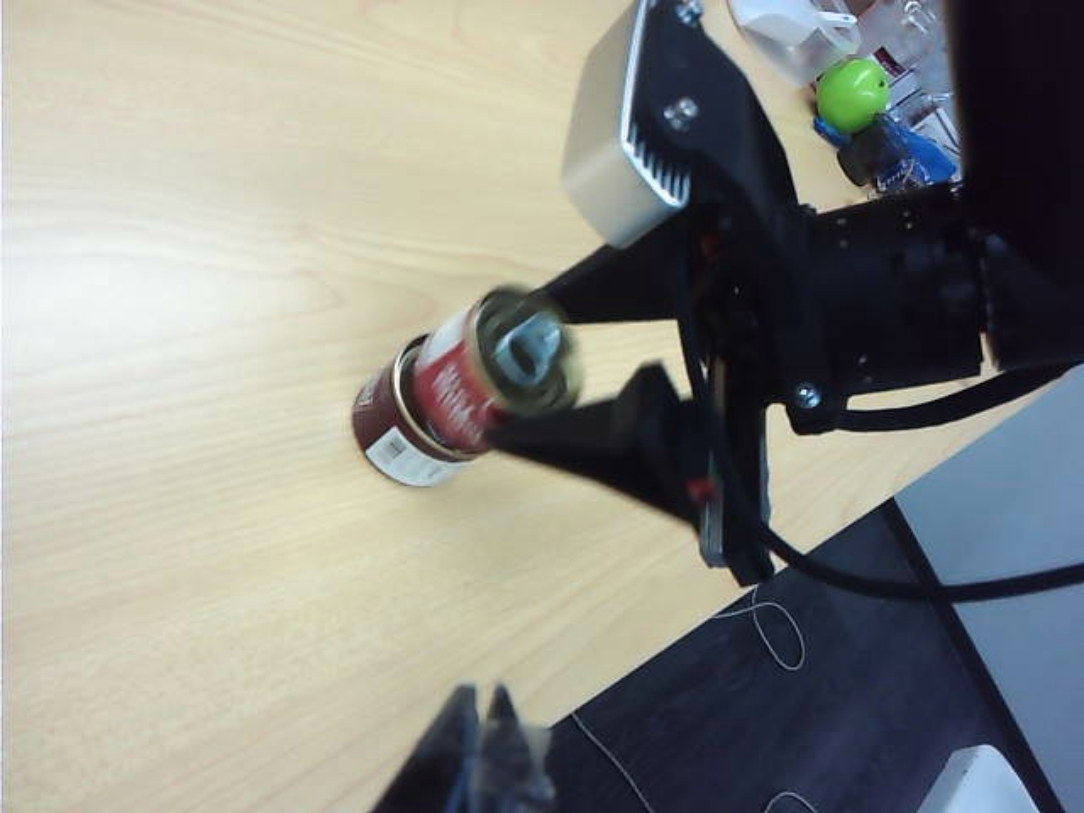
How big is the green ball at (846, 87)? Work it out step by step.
Physical size ≈ 8.3 cm
Edge pixels: (831, 67), (872, 121)
Apparent size = sqrt((872 - 831)^2 + (121 - 67)^2) = 68 px
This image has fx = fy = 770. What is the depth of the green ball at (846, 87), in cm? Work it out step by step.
Depth = focal length * physical size / apparent size = 770 * 8.3 / 68 = 94.0 cm
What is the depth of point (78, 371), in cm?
25.4
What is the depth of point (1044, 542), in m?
1.956
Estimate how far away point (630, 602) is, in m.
0.376
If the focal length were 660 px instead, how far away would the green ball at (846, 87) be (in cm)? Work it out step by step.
Depth = focal length * physical size / apparent size = 660 * 8.3 / 68 = 80.6 cm
